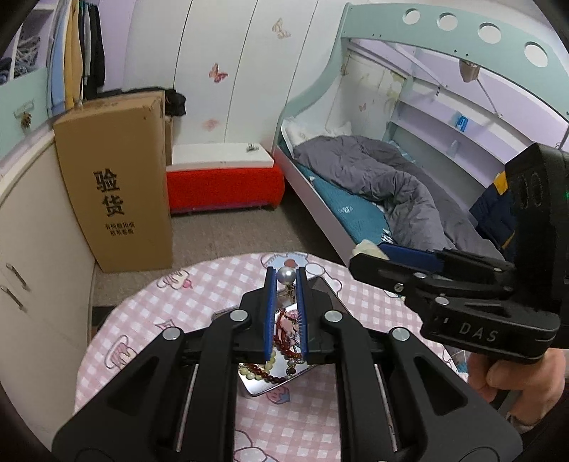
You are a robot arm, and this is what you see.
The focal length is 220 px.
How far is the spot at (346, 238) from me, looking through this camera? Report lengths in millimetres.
959 millimetres

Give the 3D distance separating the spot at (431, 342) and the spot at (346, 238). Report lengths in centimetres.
69.9 centimetres

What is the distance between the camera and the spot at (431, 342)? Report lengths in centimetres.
27.2 centimetres

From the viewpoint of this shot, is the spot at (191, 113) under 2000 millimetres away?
yep

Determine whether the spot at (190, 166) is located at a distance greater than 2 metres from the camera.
nope

